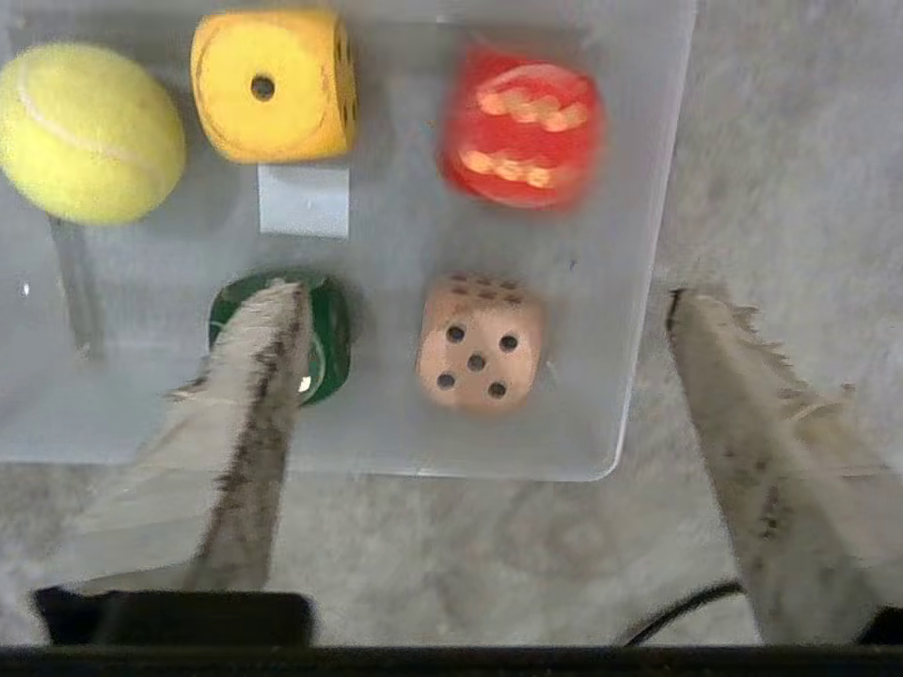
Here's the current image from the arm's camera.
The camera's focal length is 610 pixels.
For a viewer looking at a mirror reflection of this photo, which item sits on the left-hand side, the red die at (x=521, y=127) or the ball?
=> the red die
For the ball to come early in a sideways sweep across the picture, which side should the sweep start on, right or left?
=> left
